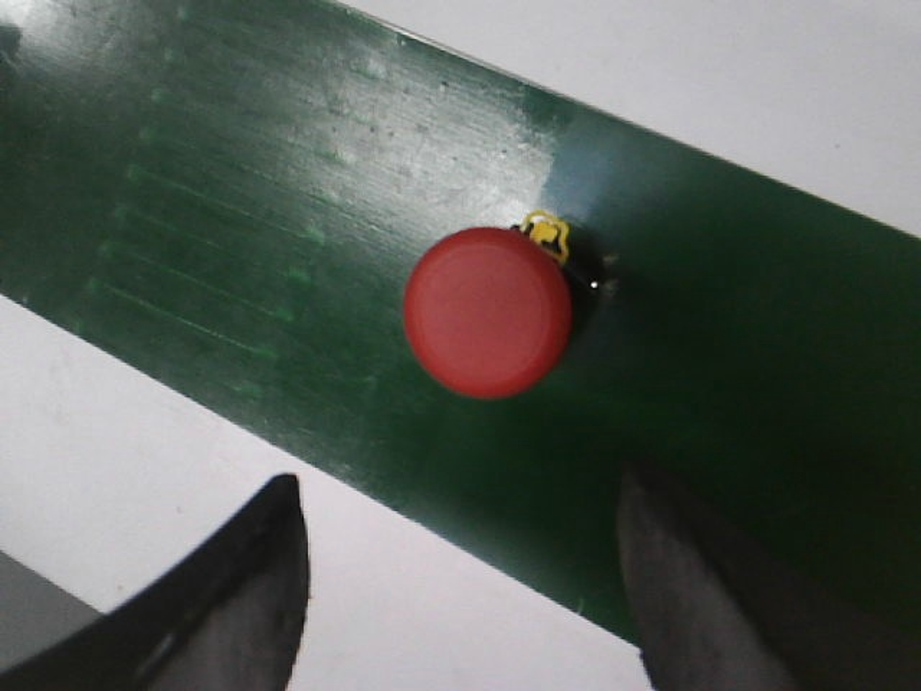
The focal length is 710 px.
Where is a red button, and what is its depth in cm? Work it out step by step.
Pixel: (487, 310)
Edge pixels: (405, 313), (570, 313)
Size in pixels = 570 - 405 = 165 px
True size ~ 3.7 cm
Distance = focal length * true size / size in pixels = 710 * 3.7 / 165 = 15.9 cm
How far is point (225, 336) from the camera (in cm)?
25.9
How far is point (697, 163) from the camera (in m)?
0.212
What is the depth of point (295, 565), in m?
0.105
